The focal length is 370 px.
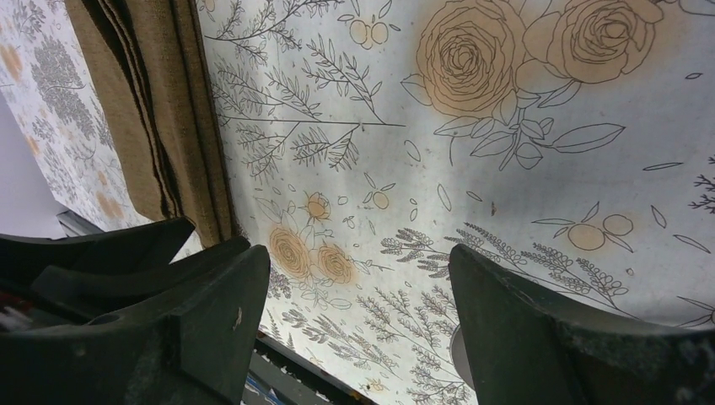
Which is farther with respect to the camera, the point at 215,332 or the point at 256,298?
the point at 256,298

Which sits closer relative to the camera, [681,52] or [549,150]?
[681,52]

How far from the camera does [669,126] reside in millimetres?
105

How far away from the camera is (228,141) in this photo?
0.242 metres

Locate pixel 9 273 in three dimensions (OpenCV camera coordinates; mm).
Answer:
(-173, 33, 178)

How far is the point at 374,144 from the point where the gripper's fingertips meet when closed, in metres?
0.053

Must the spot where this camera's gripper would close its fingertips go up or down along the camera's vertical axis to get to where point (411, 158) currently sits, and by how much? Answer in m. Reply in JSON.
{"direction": "up", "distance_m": 0.040}

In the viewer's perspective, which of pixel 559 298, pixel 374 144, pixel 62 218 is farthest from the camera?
pixel 62 218

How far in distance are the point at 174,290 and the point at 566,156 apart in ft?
0.424

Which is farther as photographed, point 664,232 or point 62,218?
point 62,218

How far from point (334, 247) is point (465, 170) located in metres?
0.101

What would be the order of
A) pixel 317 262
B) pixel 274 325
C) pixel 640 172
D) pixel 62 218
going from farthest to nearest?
pixel 62 218 → pixel 274 325 → pixel 317 262 → pixel 640 172

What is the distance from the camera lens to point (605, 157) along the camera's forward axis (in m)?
0.118

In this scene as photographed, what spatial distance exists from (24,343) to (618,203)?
149mm

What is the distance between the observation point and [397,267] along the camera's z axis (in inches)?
7.67

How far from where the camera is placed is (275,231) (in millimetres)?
252

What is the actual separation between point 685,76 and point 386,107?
0.323 ft

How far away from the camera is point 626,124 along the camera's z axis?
0.111 m

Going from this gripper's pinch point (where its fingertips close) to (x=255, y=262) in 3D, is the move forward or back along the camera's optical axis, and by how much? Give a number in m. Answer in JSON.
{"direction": "back", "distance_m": 0.021}

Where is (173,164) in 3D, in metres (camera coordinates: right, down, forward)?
(-0.134, -0.030, 0.259)

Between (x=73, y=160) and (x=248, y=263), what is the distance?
1.622ft

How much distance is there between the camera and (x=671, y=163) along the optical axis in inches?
4.25

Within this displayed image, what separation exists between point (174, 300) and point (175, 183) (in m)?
0.209

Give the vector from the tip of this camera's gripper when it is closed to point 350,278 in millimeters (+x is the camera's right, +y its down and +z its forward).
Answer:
(-6, 26, 75)

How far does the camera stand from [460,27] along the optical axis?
5.03 inches

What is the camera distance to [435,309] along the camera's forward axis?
0.191m

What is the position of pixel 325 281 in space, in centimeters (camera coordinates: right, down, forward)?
(-2.3, 4.9, 24.0)
